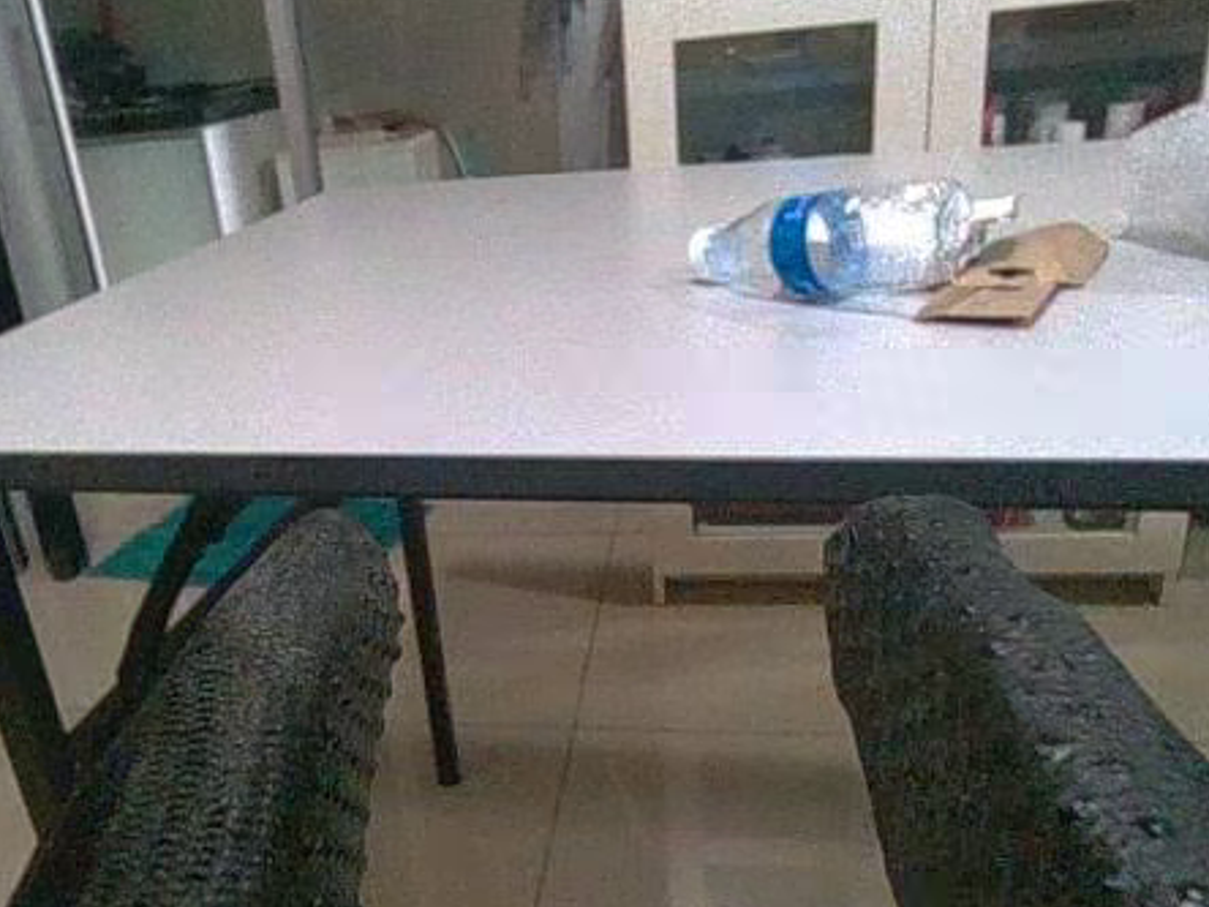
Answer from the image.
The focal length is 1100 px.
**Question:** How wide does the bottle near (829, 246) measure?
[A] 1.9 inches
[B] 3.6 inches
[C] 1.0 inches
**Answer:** A

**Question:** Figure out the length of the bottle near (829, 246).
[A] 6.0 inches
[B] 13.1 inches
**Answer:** A

